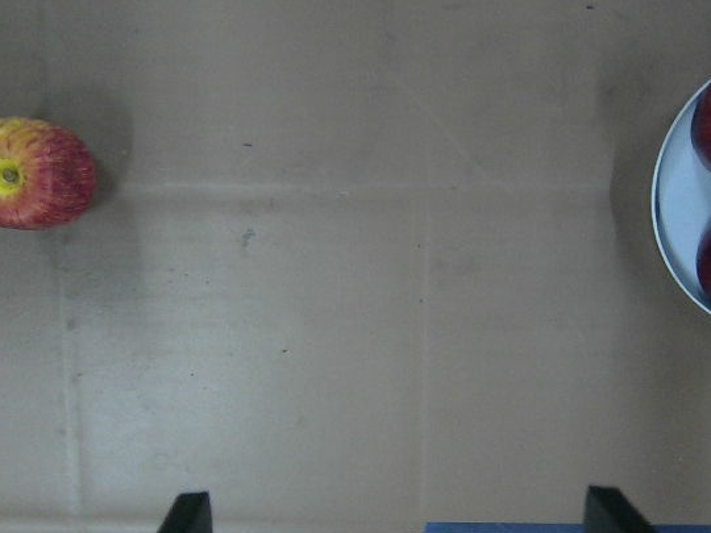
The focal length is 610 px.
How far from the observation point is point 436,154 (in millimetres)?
403

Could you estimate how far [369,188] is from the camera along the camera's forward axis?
0.406 meters

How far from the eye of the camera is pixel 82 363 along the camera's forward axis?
0.420 metres

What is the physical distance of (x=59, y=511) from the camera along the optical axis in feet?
1.413

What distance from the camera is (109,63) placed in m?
0.402

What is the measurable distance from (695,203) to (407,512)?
0.285 meters

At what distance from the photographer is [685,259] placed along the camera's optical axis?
39.8 centimetres

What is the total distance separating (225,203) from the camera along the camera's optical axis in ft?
1.340

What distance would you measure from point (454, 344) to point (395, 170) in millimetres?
124

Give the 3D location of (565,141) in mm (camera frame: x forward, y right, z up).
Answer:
(401, 137, 82)

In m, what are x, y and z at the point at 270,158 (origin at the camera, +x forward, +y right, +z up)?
(0.405, -0.056, 0.072)

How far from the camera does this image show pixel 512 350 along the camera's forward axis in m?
0.414

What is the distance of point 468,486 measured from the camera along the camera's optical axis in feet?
1.391

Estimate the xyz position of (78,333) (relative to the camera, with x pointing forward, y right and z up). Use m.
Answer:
(0.418, -0.191, -0.046)

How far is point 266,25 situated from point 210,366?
23.0 centimetres

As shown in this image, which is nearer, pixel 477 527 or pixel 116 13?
pixel 116 13

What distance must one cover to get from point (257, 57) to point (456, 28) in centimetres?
13.0

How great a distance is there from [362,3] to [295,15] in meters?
0.044

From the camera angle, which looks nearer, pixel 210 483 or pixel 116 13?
pixel 116 13

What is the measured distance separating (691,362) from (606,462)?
90mm
